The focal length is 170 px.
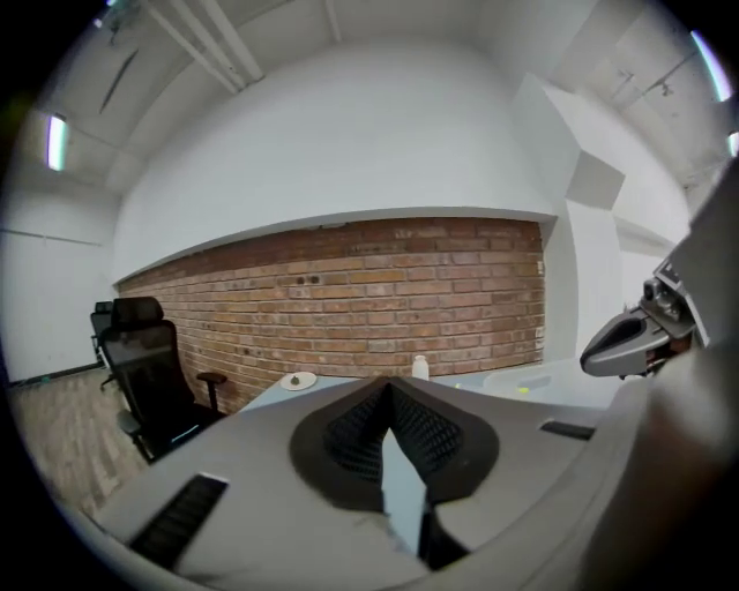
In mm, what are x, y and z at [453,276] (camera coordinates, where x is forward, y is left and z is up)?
(671, -289, 49)

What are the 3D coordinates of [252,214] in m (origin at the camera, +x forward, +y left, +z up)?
(0.609, 0.551, 0.318)

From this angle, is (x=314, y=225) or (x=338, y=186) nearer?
(x=338, y=186)

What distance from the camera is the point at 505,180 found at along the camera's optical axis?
1.717 ft

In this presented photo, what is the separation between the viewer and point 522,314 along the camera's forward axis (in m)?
0.642

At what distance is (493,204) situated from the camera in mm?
532

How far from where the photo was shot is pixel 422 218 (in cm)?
67.9

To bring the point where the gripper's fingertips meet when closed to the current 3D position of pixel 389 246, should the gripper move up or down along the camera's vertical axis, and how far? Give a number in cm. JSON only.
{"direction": "up", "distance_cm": 22.5}

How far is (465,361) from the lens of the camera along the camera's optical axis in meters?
0.665

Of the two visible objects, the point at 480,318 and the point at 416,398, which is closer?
the point at 416,398

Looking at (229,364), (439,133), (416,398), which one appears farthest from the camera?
(229,364)

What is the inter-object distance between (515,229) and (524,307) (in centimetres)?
35.4

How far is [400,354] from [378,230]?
524 millimetres

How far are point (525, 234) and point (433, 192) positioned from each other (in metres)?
0.492

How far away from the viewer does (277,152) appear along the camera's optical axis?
597 mm

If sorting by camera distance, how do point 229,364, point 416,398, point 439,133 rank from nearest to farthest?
point 416,398 → point 439,133 → point 229,364

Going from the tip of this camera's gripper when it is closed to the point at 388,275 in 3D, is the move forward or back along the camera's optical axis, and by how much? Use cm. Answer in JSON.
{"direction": "forward", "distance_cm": 58.3}

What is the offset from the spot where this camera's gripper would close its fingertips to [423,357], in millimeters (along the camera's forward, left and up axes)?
(497, -146, -201)

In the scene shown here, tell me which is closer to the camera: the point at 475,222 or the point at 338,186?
the point at 338,186

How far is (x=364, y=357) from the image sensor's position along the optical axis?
70.2 centimetres

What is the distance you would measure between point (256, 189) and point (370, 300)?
70.2 centimetres

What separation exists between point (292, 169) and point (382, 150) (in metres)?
0.375

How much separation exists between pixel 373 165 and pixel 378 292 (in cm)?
49.0

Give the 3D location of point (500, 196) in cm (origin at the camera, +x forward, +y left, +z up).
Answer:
(52.8, -44.2, 34.2)

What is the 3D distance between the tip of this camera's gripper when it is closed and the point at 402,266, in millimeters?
601

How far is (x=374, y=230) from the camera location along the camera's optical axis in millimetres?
696

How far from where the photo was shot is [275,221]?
0.599 m
